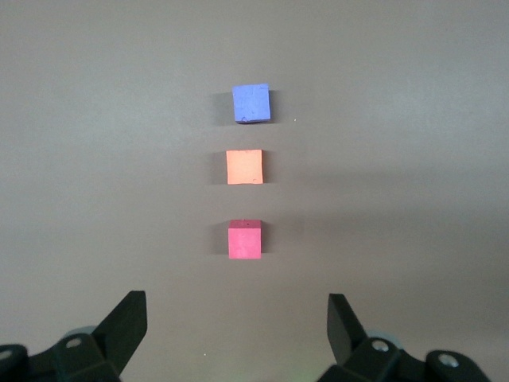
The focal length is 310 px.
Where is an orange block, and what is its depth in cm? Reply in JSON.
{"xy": [246, 167], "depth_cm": 54.5}
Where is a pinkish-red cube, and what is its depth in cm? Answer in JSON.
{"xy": [246, 239], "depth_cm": 57.0}
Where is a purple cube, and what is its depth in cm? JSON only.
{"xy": [250, 103], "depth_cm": 53.0}
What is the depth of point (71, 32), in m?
0.562
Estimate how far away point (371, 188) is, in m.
0.614
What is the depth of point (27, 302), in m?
0.647
